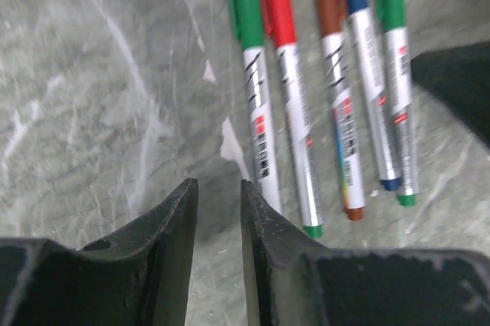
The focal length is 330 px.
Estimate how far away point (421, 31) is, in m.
0.19
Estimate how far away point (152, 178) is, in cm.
15.5
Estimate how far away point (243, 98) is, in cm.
16.4
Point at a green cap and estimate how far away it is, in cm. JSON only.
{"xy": [246, 14], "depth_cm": 15.2}
